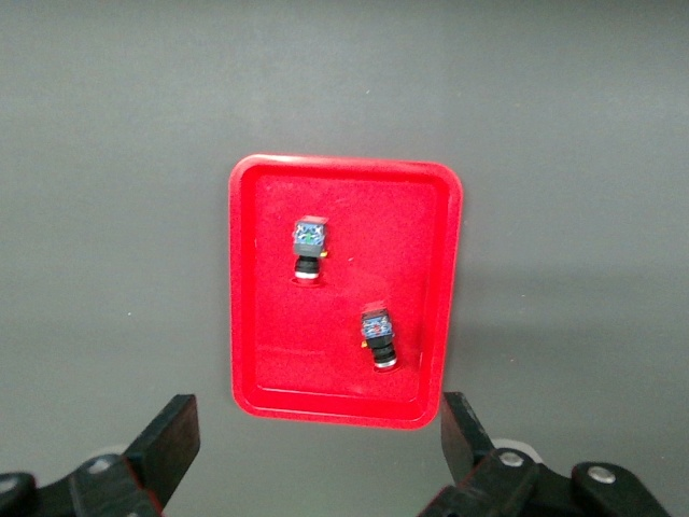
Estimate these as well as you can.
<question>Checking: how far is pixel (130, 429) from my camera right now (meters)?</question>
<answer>Around 0.588 m.</answer>
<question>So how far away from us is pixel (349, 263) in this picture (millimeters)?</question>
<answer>514 mm or so.</answer>
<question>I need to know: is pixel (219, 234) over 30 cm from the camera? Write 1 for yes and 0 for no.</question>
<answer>1</answer>
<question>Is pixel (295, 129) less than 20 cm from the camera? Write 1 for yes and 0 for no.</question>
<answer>0</answer>
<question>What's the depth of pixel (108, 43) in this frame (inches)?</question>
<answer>The depth is 18.8 in.</answer>
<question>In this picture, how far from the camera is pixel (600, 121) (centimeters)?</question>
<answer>45.9 cm from the camera.</answer>
